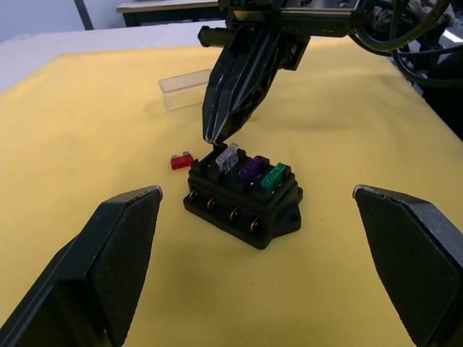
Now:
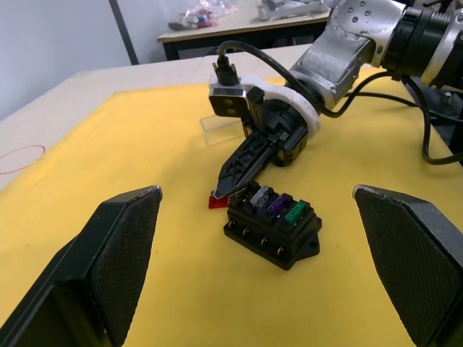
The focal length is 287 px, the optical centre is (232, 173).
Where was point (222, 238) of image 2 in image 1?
[182, 213]
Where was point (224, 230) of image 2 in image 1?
[184, 204]
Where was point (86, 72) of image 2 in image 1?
[29, 34]
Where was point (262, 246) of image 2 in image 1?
[231, 221]
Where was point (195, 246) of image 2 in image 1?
hidden
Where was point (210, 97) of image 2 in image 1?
moved
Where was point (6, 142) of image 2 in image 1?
out of view
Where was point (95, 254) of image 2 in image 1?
on the gripper
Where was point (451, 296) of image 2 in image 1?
on the gripper
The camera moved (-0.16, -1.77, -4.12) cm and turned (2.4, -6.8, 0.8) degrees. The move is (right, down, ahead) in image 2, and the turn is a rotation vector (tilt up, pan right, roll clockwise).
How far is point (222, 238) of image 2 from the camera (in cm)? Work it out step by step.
In image 1: (182, 213)
Lens distortion: small
With the camera's turn undone = (182, 213) rotated by (-2.4, 6.8, -0.8) degrees = (217, 225)
Parallax in y = 225 - 238 = -13 px
Pixels from centre = 225 - 173 = 52 px
Depth = (focal length · move down - pixels from centre · move ahead) / parallax = (287 · (-1.77) - 52 · (-4.12)) / (-13) = (-507.99 - (-214.24)) / (-13) = -293.75 / (-13) = 22.6 cm
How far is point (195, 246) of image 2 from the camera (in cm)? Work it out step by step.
In image 1: hidden, so can't triangulate
Depth by eye ≈ 22.1 cm
